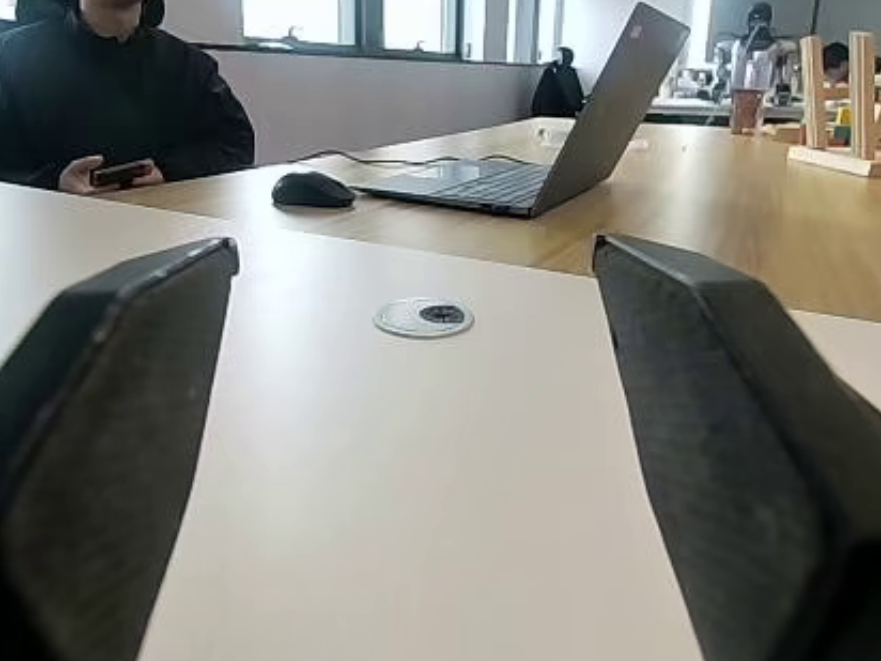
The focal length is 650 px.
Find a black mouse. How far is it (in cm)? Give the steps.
Position in the image: (306, 189)
Edge pixels: (274, 189), (349, 189)
Span in the image = 349 − 274 = 75 px
Actual span ≈ 8.9 cm
Depth = focal length × actual span ÷ span in the image = 650 × 8.9 ÷ 75 = 77.1 cm
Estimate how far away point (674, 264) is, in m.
0.079
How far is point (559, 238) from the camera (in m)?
0.604
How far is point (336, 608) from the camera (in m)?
0.180
